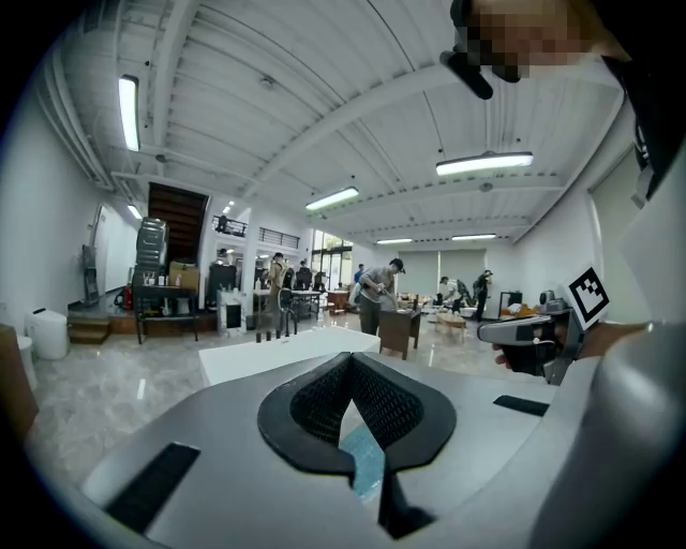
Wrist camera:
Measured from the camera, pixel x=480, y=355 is two hundred five centimetres away.
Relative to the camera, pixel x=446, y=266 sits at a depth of four hundred eighty-six centimetres.
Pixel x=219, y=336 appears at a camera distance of two hundred thirty-one centimetres.
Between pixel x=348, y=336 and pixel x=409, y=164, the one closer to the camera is pixel x=348, y=336.
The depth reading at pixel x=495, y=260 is four hundred five centimetres.
